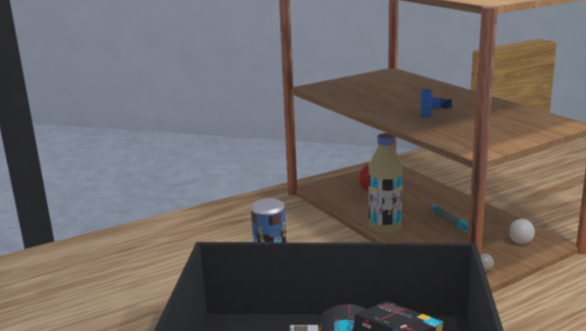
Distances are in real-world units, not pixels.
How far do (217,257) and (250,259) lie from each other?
48 mm

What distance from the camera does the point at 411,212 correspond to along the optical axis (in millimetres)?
1312

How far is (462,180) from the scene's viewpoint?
146.8 cm

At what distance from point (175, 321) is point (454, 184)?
30.43 inches

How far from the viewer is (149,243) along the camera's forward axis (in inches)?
49.75

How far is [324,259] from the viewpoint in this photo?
0.986m

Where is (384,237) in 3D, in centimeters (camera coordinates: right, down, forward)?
(16.3, 12.8, 122.1)

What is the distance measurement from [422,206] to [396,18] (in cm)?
40.5

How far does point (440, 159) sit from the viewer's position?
1590mm

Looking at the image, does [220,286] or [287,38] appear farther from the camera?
[287,38]

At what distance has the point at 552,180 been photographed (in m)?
1.448

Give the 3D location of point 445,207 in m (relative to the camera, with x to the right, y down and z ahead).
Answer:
(0.296, 0.081, 1.326)

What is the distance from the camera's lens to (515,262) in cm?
111.8

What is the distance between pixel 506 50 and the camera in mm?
2076

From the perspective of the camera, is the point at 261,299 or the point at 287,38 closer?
the point at 261,299

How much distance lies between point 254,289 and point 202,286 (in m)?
0.075
